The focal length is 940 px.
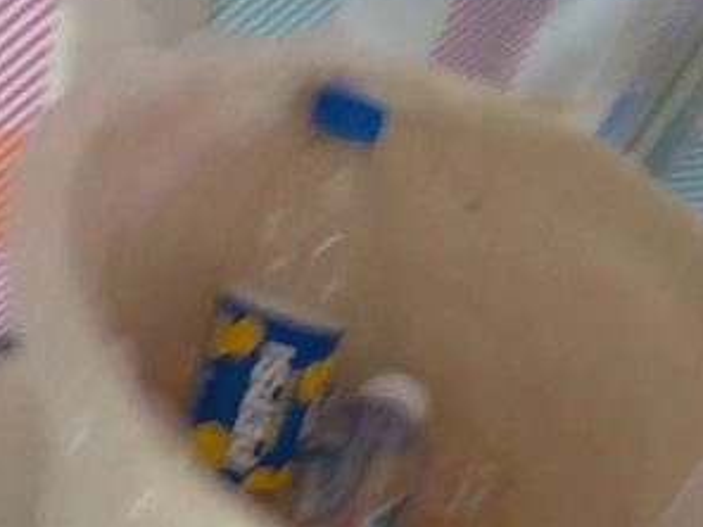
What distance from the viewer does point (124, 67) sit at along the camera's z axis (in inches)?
12.70

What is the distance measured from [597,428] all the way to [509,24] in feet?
1.079

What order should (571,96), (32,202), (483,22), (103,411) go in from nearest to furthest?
(103,411) < (32,202) < (483,22) < (571,96)

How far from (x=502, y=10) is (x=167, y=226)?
0.353m

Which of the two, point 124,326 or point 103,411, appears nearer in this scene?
point 103,411

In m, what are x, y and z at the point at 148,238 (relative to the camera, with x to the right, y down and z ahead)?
(-0.082, -0.010, 0.370)

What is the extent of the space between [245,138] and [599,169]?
5.87 inches

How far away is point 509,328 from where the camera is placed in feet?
1.504

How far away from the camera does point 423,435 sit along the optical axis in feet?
1.412

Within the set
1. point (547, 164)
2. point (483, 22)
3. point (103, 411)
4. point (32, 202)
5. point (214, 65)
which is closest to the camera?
point (103, 411)

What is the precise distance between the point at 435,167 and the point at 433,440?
148 millimetres

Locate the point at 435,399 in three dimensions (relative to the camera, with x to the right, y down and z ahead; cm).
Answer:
(4.3, 7.2, 49.6)

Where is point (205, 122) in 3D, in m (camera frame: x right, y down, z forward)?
(-0.057, -0.055, 0.362)

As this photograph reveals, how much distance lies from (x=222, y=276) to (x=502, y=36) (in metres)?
0.334

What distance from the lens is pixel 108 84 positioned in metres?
0.312

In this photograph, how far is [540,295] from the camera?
0.441m

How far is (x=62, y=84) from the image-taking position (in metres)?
0.502

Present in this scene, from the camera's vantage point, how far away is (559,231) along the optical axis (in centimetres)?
42.4

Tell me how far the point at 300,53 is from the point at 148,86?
0.081 m

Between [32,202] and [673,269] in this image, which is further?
[673,269]

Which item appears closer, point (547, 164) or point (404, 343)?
point (547, 164)

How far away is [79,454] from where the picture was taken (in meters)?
0.222

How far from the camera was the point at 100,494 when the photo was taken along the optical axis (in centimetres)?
22.1
